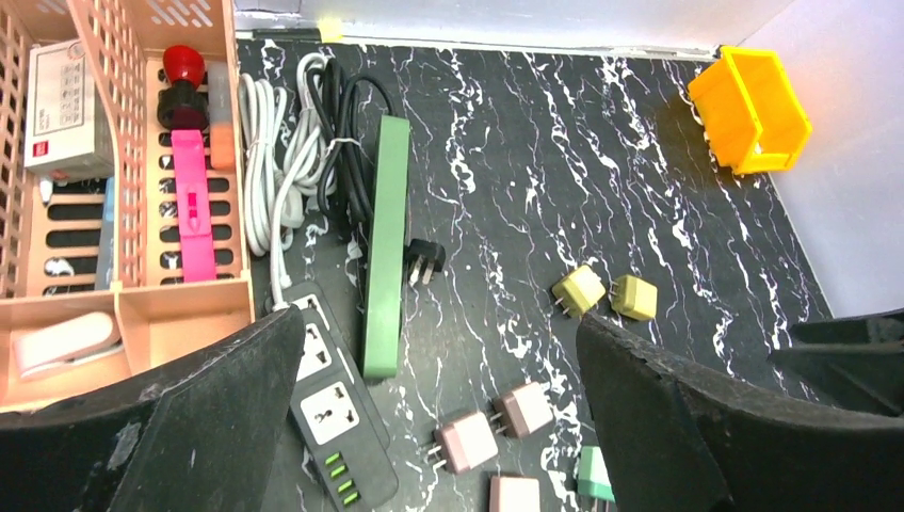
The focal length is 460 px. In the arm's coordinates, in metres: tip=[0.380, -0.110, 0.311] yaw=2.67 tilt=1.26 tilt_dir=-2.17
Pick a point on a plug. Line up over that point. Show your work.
Plug: pixel (579, 290)
Going straight down, the gripper lands at: (335, 382)
Error right in the picture ≈ 0.257 m
Error up in the picture ≈ 0.108 m
Picture right, in the arm's axes = (cos(yaw), sin(yaw)) = (cos(2.67), sin(2.67)) = (-0.891, 0.454)
Picture up, in the arm's axes = (-sin(yaw), cos(yaw)) = (-0.454, -0.891)
Move = error right × picture right + error up × picture up = 0.257 × (-0.891, 0.454) + 0.108 × (-0.454, -0.891) = (-0.278, 0.020) m
Goal = tip + move = (0.380, -0.110) + (-0.278, 0.020) = (0.102, -0.090) m
Length of the move = √((-0.278)² + 0.020²) = 0.279 m
Lined up before moving (within 0.02 m)? 0.279 ≥ 0.02, so no
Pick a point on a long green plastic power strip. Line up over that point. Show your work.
Long green plastic power strip: pixel (390, 181)
Going straight down, the gripper lands at: (335, 382)
Error right in the picture ≈ 0.037 m
Error up in the picture ≈ 0.182 m
Picture right, in the arm's axes = (cos(yaw), sin(yaw)) = (cos(2.67), sin(2.67)) = (-0.891, 0.454)
Picture up, in the arm's axes = (-sin(yaw), cos(yaw)) = (-0.454, -0.891)
Move = error right × picture right + error up × picture up = 0.037 × (-0.891, 0.454) + 0.182 × (-0.454, -0.891) = (-0.116, -0.145) m
Goal = tip + move = (0.380, -0.110) + (-0.116, -0.145) = (0.264, -0.255) m
Length of the move = √((-0.116)² + (-0.145)²) = 0.186 m
Lined up before moving (within 0.02 m)? 0.186 ≥ 0.02, so no
